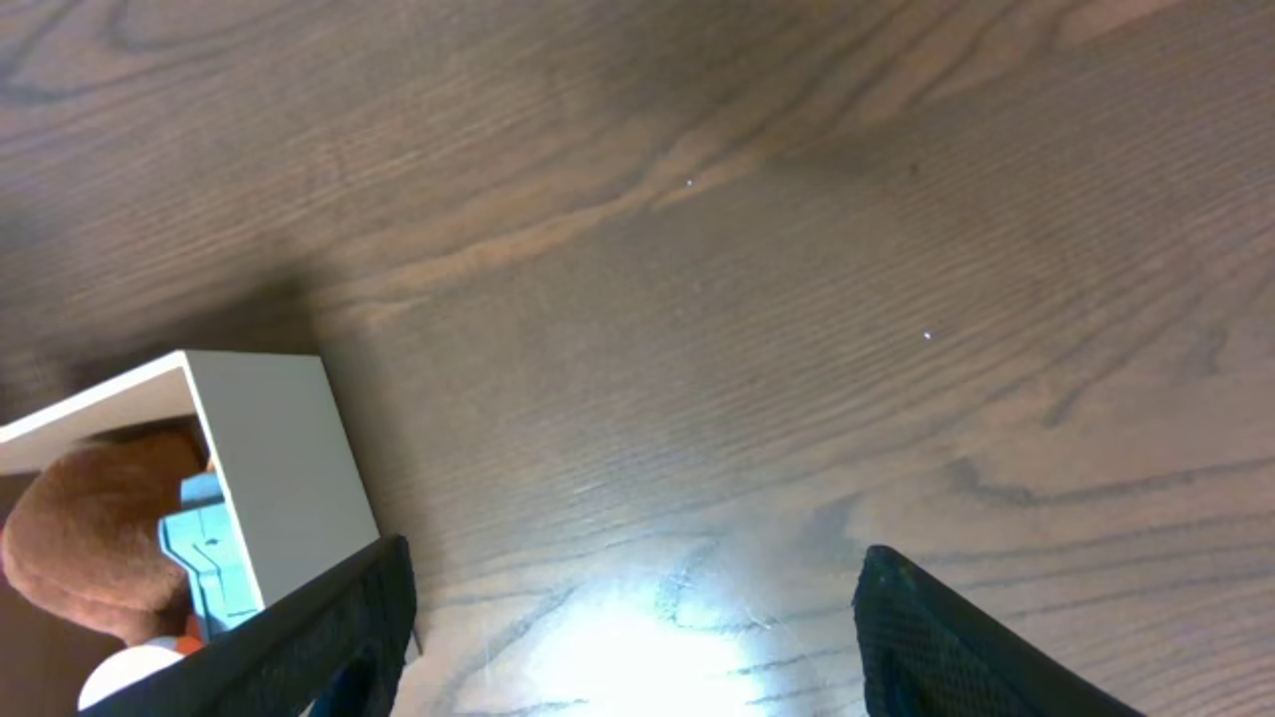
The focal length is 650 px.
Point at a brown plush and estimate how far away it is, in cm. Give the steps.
Location: (90, 568)
Edge pixels: (90, 629), (105, 444)
Apparent size = √((105 - 90)² + (629 - 444)²) = 186 px
True size ≈ 9.2 cm
Distance from the camera = focal length × true size / apparent size = 650 × 9.2 / 186 = 32.2 cm
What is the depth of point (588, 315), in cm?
36.2
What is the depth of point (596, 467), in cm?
35.7
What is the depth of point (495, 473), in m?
0.366
